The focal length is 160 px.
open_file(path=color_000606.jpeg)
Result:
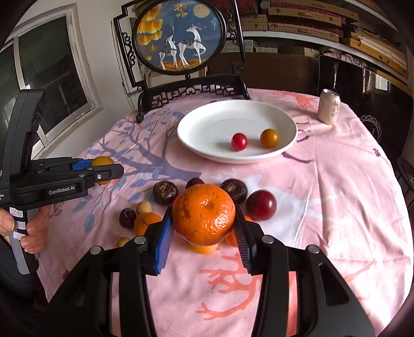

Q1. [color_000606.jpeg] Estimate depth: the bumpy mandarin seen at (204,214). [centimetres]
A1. 9.5 cm

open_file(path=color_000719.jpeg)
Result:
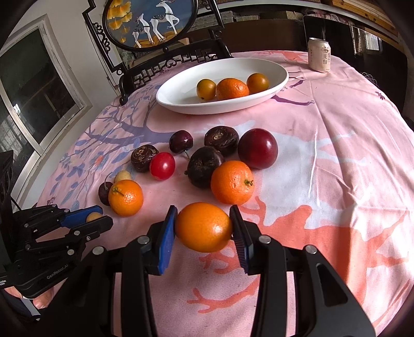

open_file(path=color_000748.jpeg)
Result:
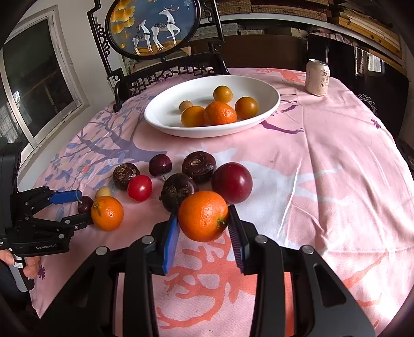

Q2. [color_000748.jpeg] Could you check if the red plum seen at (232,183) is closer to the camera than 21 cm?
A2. Yes

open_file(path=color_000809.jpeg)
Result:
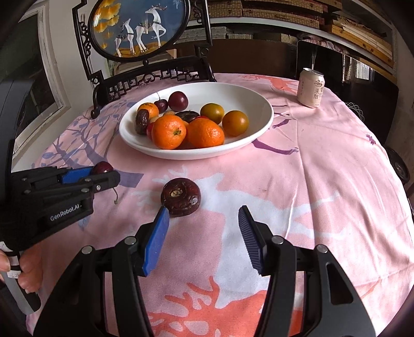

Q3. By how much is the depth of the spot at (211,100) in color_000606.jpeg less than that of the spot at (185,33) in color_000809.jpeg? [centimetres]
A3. 33.0 cm

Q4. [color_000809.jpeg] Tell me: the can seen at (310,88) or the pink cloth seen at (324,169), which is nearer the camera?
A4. The pink cloth

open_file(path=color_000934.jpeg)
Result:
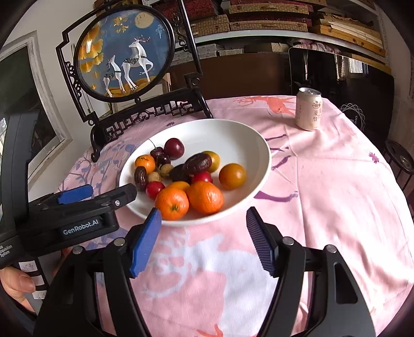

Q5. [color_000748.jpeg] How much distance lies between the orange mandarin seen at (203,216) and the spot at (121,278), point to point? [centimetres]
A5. 11.7 cm

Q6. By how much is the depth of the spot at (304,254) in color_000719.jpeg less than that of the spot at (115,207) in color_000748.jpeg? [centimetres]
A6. 9.1 cm

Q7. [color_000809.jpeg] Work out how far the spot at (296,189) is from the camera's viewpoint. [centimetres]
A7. 15.7 cm

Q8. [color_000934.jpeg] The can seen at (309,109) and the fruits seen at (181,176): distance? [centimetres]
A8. 29.4 cm

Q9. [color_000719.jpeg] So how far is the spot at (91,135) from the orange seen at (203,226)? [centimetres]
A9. 45.3 cm

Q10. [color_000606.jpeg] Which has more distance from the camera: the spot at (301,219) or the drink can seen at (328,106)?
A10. The drink can seen at (328,106)

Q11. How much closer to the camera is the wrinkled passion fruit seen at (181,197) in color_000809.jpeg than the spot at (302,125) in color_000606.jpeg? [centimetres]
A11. 19.0 cm

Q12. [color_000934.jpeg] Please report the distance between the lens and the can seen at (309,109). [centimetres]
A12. 26.8 cm

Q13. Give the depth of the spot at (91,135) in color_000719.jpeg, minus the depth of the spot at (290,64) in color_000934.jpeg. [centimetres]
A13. -31.9 cm

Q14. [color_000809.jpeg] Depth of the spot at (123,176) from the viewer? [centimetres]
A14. 19.4 cm

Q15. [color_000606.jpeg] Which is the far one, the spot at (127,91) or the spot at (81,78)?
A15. The spot at (127,91)

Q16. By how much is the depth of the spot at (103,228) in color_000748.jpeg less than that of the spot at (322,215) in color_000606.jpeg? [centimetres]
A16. 3.1 cm

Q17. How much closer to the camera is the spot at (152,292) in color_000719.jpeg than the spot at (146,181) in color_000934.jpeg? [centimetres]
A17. 13.0 cm

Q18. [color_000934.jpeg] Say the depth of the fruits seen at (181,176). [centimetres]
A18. 23.1 cm

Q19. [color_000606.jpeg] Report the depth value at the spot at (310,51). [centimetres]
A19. 71.7 cm

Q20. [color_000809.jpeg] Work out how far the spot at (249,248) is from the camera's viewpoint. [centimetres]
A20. 8.8 cm

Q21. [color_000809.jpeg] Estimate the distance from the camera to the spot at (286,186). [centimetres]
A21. 16.1 cm

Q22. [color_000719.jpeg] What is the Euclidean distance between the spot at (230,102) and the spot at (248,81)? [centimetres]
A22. 7.7 cm

